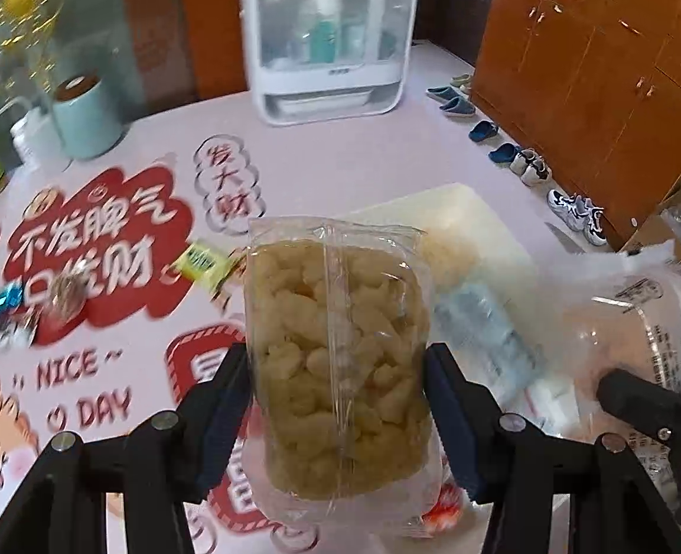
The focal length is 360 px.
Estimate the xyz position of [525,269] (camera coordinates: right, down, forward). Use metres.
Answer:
(0.179, -0.006, 0.318)

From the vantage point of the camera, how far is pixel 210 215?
432 mm

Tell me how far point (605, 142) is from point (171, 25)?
173.0 cm

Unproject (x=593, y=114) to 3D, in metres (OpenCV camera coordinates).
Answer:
(1.190, -0.734, 1.263)

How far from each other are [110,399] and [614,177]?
1892 millimetres

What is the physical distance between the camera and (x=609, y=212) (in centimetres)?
137.3

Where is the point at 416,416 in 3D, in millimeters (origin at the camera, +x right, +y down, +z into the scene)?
(23, 42, 101)

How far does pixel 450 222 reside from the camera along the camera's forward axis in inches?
15.58

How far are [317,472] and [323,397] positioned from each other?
22 mm

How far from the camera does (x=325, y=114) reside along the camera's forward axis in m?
0.544

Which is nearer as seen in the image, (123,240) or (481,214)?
(481,214)

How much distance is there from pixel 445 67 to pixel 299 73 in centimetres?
241.4

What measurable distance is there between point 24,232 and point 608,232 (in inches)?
81.11

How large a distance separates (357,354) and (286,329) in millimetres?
20

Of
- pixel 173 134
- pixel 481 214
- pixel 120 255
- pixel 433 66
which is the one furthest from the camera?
pixel 433 66

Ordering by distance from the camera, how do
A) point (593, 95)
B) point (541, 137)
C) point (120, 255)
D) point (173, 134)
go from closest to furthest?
point (120, 255) < point (173, 134) < point (593, 95) < point (541, 137)

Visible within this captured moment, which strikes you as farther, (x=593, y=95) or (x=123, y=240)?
(x=593, y=95)

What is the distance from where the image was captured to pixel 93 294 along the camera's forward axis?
357 millimetres

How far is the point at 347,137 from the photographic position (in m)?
0.534

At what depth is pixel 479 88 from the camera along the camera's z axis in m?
1.879

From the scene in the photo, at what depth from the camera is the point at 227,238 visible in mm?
413

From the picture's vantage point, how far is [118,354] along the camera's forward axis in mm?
322

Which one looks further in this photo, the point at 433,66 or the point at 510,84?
the point at 433,66
